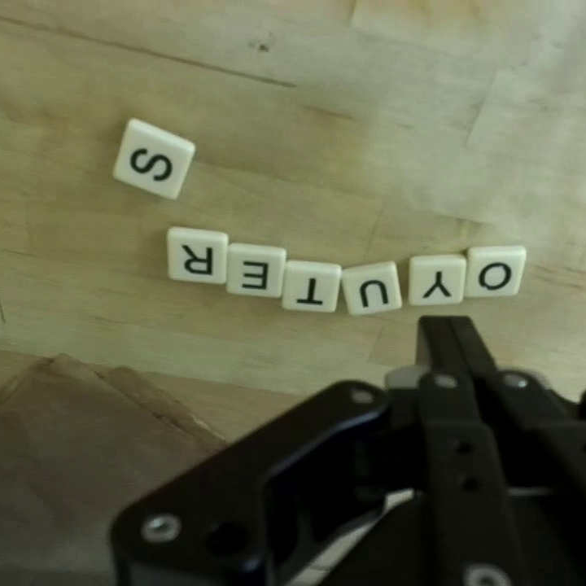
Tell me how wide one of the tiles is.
1.7 centimetres.

